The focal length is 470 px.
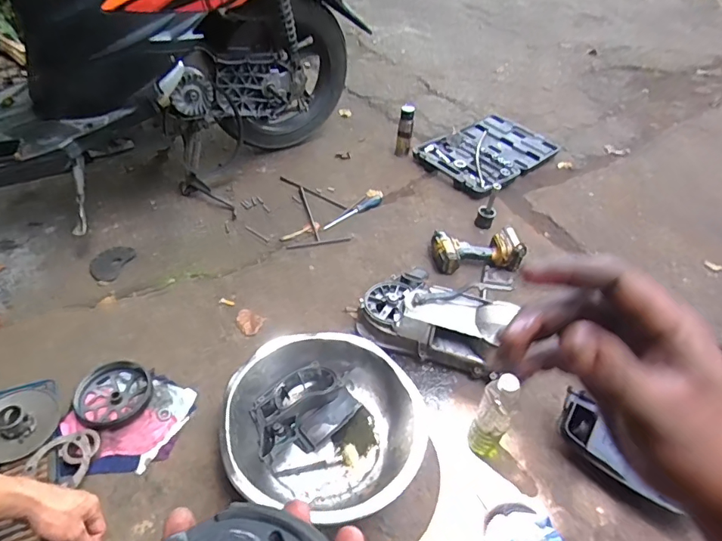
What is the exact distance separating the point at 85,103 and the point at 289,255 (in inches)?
24.67

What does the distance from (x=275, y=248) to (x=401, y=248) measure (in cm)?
36.8

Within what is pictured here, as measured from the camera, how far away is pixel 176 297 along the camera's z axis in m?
1.154

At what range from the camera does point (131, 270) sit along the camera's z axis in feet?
4.084

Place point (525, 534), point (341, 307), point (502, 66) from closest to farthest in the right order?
point (525, 534), point (341, 307), point (502, 66)

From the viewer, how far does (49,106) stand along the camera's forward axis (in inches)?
47.57

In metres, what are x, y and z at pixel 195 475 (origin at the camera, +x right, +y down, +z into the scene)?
(-0.298, 0.370, 0.850)

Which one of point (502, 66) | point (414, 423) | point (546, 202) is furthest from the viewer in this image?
point (502, 66)

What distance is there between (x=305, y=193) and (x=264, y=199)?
139 mm

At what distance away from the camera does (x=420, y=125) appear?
2.022 meters

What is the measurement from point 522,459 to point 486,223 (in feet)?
2.608

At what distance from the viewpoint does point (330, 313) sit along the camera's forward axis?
3.866 feet

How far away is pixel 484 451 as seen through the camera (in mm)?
943

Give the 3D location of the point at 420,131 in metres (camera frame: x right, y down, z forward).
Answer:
(0.248, -0.576, 1.957)

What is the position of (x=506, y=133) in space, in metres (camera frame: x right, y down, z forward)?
(0.617, -0.583, 2.003)

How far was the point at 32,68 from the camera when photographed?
1144mm

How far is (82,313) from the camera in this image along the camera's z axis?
1105 millimetres

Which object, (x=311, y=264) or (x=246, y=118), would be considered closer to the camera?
(x=311, y=264)

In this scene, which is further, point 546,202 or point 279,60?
point 546,202

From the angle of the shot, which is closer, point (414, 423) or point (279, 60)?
point (414, 423)

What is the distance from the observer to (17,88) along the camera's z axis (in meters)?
1.325

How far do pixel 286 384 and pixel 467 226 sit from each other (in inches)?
32.91

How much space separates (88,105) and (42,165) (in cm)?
18.4
